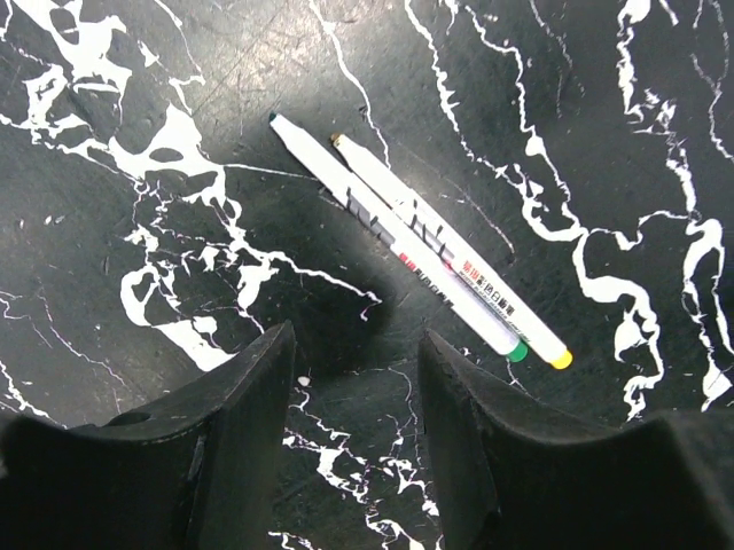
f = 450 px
Mirror the photo across its vertical centre line. From the yellow cap at (x=567, y=358), which way is the white pen at (x=345, y=186) now, right or left?
right
If a waterline drawn on the image rose steadily from its bottom edge, which of the white pen at (x=345, y=186) or the yellow cap at (x=567, y=358) would it reach first?
the yellow cap
Suppose you tipped the photo onto its side so its top edge faced right. Which of the white pen at (x=345, y=186) or the yellow cap at (x=567, y=358) would sit nearer the right edge?
the white pen
If the camera photo were rotated 360 degrees, which side of the white pen at (x=345, y=186) would the yellow cap at (x=567, y=358) appear on: left or right?
right
If a vertical line through the gripper splits the frame and I delete the piece holding the green cap at (x=518, y=354), is it the right or left piece that gets deleted?
right
